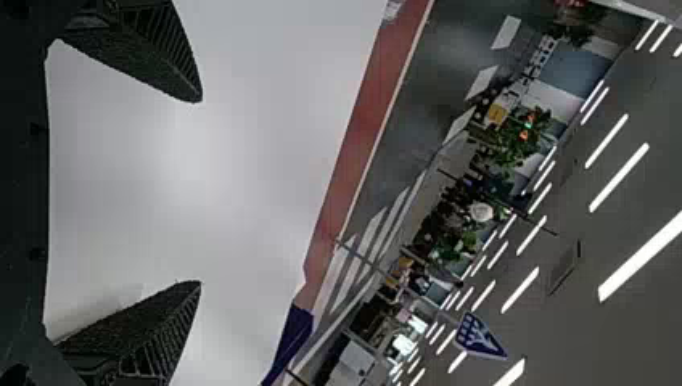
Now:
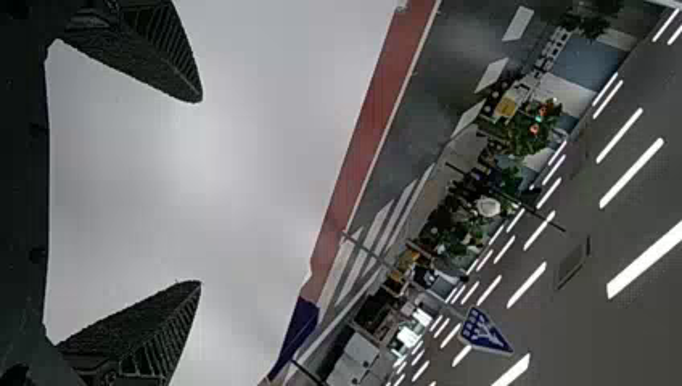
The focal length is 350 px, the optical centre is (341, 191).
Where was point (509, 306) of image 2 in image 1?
[503, 311]
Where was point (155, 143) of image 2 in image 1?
[154, 147]
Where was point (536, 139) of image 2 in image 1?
[526, 144]
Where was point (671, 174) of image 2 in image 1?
[657, 178]
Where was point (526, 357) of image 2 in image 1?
[521, 362]
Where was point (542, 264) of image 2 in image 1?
[535, 269]
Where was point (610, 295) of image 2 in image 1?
[601, 298]
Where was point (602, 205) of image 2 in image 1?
[592, 209]
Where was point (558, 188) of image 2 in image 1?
[549, 194]
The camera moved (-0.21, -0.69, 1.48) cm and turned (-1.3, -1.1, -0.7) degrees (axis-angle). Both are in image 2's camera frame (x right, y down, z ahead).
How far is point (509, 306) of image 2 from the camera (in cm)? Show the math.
In image 1: (503, 311)
Lens distortion: small
Without the rotation = (503, 311) rotated by (1.3, 1.1, 0.7) degrees = (509, 305)
Shift in y = 305 - 306 = -1 px, too small to triangulate
Depth by eye: about 680.3 cm
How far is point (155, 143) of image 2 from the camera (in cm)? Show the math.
In image 1: (154, 147)
Lens distortion: small
Without the rotation = (154, 147) rotated by (1.3, 1.1, 0.7) degrees = (163, 137)
Shift in x = 163 - 155 = 8 px, too small to triangulate
Depth by eye: about 25.4 cm
